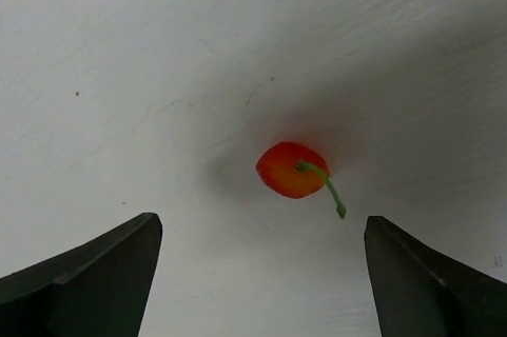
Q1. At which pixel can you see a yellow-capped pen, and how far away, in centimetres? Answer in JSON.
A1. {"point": null, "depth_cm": null}

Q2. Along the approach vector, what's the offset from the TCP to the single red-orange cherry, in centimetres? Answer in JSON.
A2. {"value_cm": 1.3}

